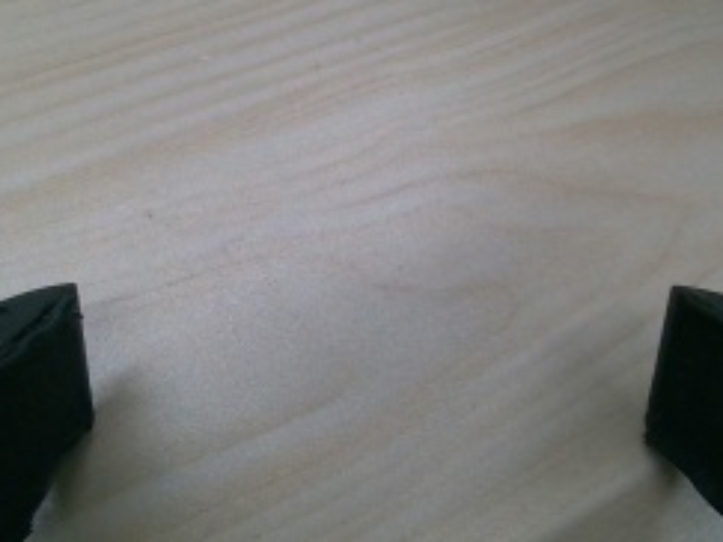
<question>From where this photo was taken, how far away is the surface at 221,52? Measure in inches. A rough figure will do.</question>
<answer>5 in.</answer>
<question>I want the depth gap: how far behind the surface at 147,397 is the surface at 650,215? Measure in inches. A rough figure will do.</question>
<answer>1 in.</answer>
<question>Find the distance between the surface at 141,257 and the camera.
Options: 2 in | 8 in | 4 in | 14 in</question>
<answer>4 in</answer>
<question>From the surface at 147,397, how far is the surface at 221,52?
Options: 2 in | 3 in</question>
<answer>3 in</answer>
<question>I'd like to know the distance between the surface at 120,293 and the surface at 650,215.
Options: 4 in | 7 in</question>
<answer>4 in</answer>
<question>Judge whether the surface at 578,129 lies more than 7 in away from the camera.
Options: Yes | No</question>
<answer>No</answer>
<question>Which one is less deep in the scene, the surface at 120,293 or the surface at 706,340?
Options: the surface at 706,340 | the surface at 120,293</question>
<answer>the surface at 706,340</answer>
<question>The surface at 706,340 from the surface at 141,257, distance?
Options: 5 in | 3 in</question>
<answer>3 in</answer>
